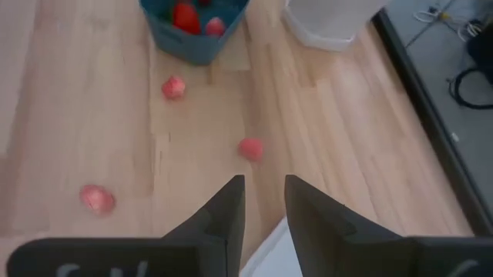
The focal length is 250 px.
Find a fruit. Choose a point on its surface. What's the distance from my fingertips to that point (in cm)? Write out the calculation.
Where the fingertips would meet: at (269, 182), depth ≈ 10.9 cm
Fruit: at (173, 85), depth ≈ 29.4 cm
Ahead = object depth - fingertip depth = 29.4 - 10.9 = 18.5 cm
Right of the fingertips ≈ -9.4 cm
Down from the fingertips ≈ -8.3 cm
Distance = √(ahead² + right² + down²) = √(18.5² + (-9.4)² + (-8.3)²) = 22.3 cm
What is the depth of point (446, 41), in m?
1.911
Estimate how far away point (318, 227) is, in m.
0.071
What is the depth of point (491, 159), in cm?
150.7
